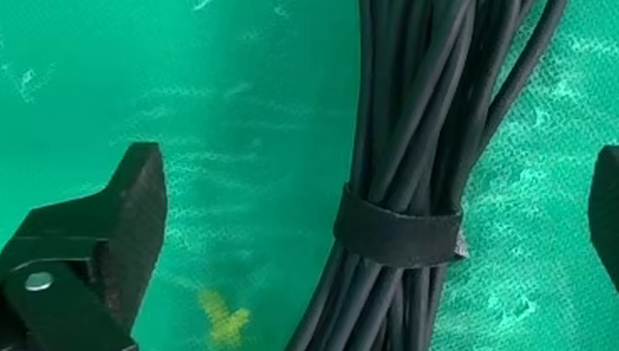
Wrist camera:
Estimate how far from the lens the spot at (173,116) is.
175 millimetres
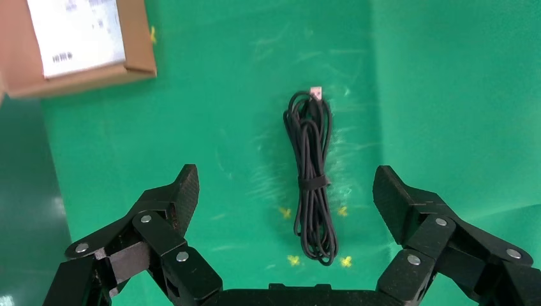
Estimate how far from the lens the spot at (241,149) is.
316 millimetres
